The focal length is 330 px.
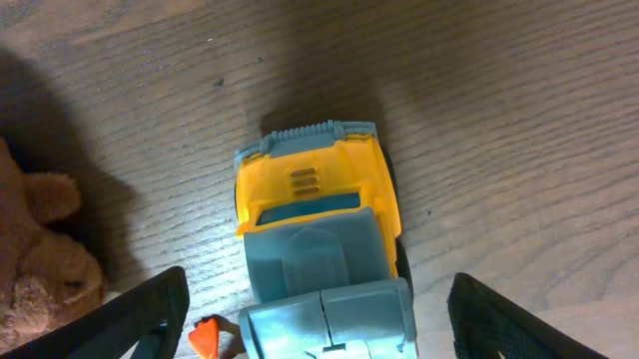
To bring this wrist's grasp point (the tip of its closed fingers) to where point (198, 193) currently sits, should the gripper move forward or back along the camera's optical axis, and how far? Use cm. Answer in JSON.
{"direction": "forward", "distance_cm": 6.1}

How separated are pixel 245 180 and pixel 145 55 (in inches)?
3.19

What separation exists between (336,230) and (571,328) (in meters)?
0.165

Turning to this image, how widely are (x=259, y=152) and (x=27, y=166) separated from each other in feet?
0.408

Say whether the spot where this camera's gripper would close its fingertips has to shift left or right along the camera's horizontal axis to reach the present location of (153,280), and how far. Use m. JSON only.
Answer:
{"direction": "left", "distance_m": 0.041}

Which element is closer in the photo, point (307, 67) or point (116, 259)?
point (307, 67)

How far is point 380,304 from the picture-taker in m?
0.083

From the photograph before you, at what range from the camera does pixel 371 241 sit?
89 mm

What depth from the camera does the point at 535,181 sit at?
15.1 centimetres

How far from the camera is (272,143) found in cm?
11.7

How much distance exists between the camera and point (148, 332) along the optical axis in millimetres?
76

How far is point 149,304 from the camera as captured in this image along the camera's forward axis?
0.075 metres

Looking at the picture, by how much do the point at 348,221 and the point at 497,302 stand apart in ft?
0.130

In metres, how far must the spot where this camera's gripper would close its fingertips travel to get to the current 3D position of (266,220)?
0.027

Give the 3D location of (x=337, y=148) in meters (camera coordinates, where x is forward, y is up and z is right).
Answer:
(0.107, 0.010, 0.007)

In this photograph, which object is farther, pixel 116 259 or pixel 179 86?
pixel 116 259

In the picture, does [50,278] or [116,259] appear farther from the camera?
[116,259]

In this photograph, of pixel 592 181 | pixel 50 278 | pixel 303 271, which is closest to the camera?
pixel 303 271

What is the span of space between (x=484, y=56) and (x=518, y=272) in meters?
0.107

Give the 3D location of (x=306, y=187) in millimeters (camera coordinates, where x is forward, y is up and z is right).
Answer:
(104, -3, -3)

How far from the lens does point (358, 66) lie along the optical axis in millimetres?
140

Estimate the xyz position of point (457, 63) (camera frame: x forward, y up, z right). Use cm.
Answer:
(13.9, 5.0, 6.1)

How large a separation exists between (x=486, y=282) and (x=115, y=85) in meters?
0.202

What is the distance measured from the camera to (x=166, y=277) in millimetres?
84

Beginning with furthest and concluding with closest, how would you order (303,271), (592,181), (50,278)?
1. (592,181)
2. (50,278)
3. (303,271)

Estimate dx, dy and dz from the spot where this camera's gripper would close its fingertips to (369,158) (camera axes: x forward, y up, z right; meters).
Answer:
(0.012, 0.041, 0.018)

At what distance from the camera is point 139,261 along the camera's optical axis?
6.53 inches
